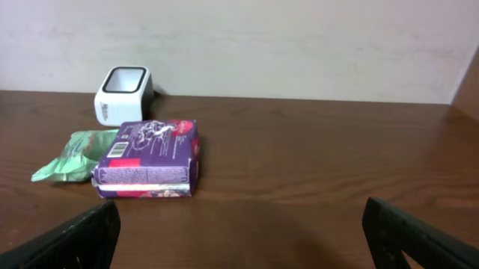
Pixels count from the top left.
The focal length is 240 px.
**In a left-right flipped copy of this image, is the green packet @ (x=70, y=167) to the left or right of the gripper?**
right

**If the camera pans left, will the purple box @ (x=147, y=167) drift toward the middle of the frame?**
yes

